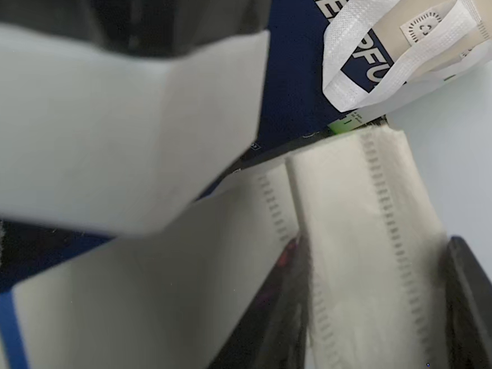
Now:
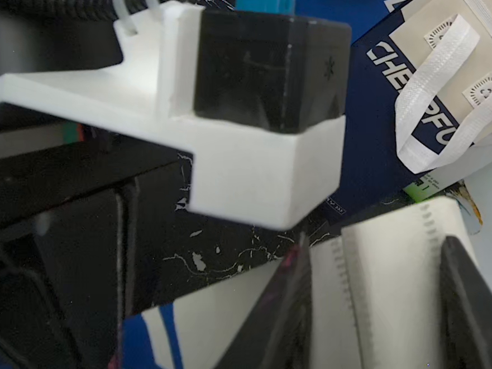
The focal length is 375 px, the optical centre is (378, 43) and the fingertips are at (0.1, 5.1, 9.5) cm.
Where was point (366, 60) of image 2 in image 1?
out of view
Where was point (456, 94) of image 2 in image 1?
[393, 28]
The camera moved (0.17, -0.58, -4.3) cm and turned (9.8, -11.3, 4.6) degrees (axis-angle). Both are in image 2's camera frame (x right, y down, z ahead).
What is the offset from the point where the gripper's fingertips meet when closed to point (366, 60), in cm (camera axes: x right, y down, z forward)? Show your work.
Match in image 1: out of view, so can't triangulate
Depth by eye ≈ 31.6 cm
Right of the camera = (x - centre x) × depth / focal length = (366 - 378) × 31.6 / 375 = -1.0 cm
Down from the camera = (y - centre y) × depth / focal length = (60 - 43) × 31.6 / 375 = 1.4 cm
From the fingertips = (right, down, depth) - fingertips = (-1.0, 1.4, 31.6) - (0.1, 5.1, 9.5) = (-1.1, -3.7, 22.1) cm
Between the fingers? no
